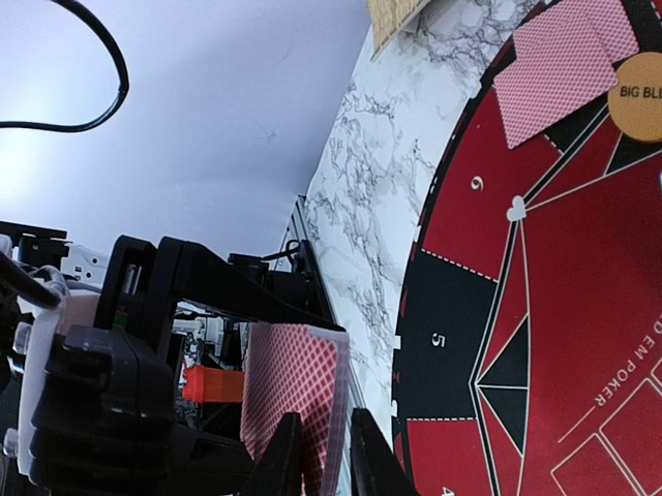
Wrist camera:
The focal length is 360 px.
Q: Tell me the distance between the camera and the point at (420,427).
A: Approximately 24.3 cm.
Q: So is the point at (204,338) further from the camera than 69 cm, would you say? Return a boolean.
A: True
Q: Is the camera more than 53 cm away from the point at (474,224)? Return a boolean.
A: False
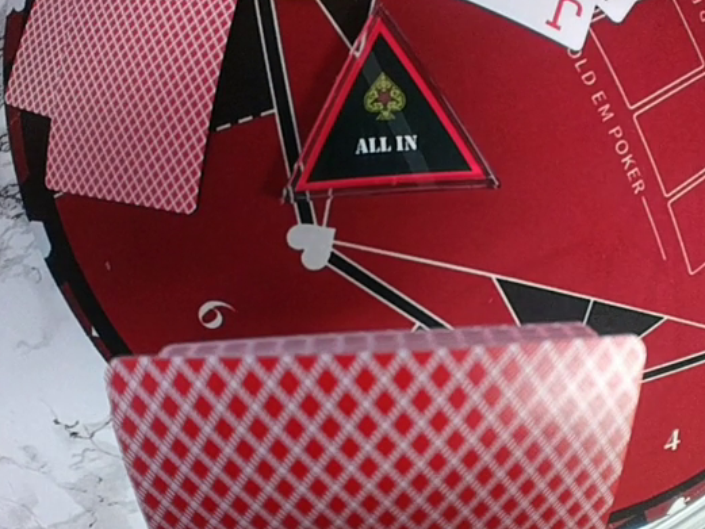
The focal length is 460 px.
Q: Tell me the distance between the camera and the point at (441,244).
A: Approximately 15.1 cm.
Q: So is the point at (344,69) further from the camera than 30 cm, would you say? Return a boolean.
A: False
Q: Is the camera more than 7 cm away from the point at (522,164)? Return a boolean.
A: True
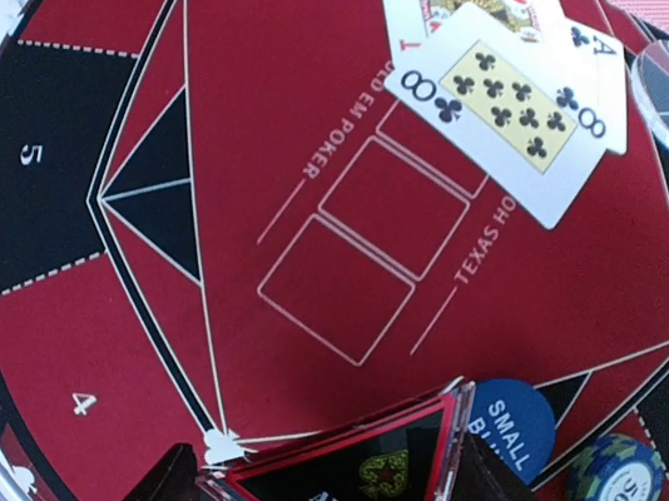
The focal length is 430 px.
Q: Tell me the distance between the camera and the point at (290,168).
A: Approximately 15.9 cm.
Q: So is the point at (487,43) further from the camera than 9.1 cm, would you say? Return a boolean.
A: True
Q: Is the camera more than 7 cm away from the point at (446,338)? Return a boolean.
A: True
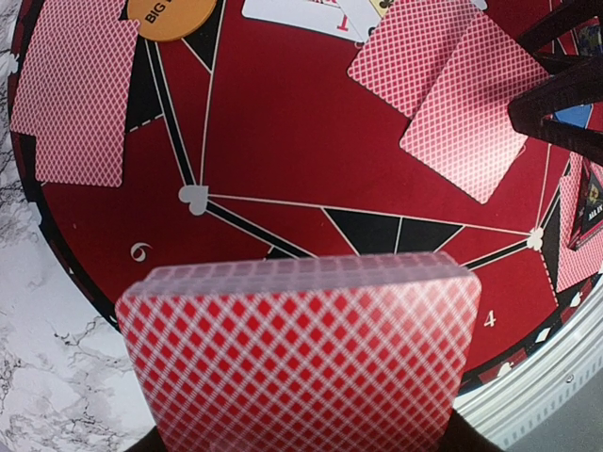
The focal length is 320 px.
Q: Tell me the distance between the camera and the point at (172,40).
A: Approximately 12.8 cm.
Q: So is the point at (445,376) further from the camera than 9 cm, would you say? Return a boolean.
A: False
Q: Is the camera more than 9 cm away from the point at (53,242)? Return a boolean.
A: True
